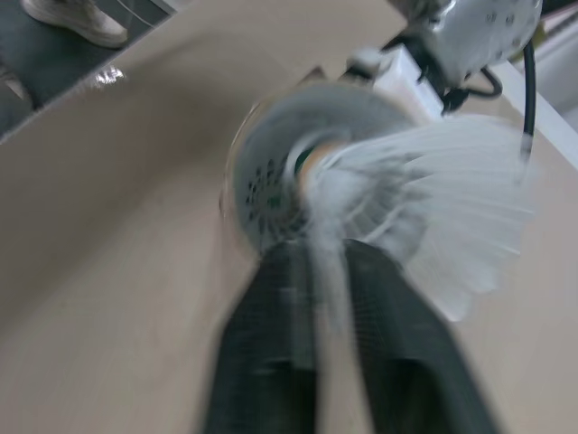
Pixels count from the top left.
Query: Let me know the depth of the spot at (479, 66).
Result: Somewhere near 197 mm.
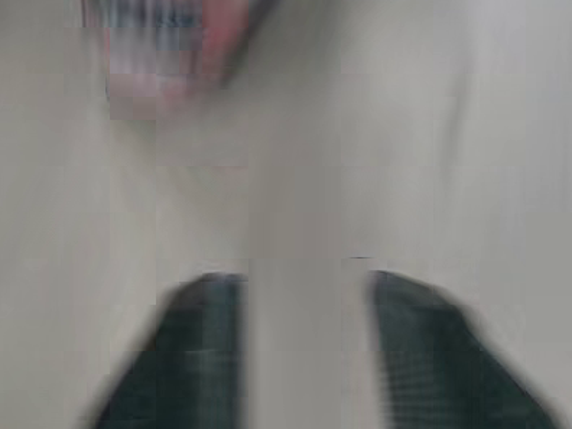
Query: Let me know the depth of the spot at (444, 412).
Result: Somewhere near 67 mm.
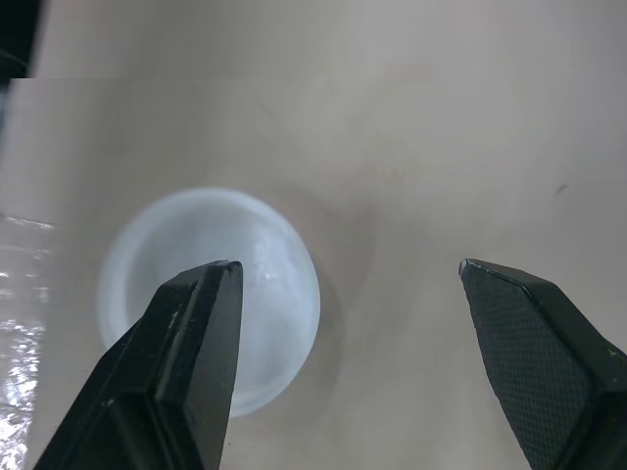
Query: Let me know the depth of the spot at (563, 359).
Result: Somewhere near 64 mm.
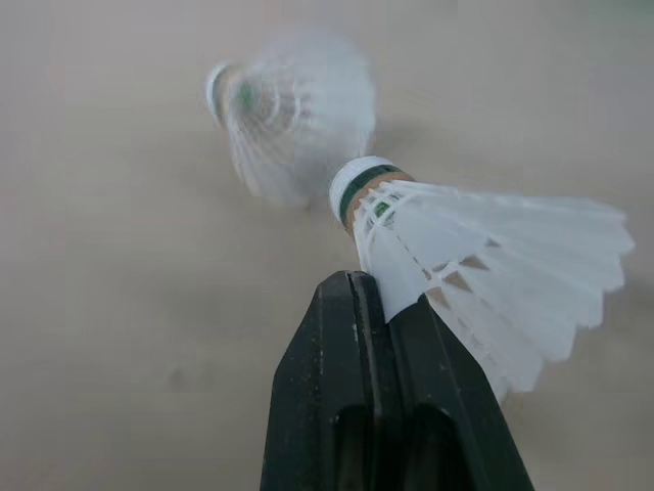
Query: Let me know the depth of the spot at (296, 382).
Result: Somewhere near 62 mm.
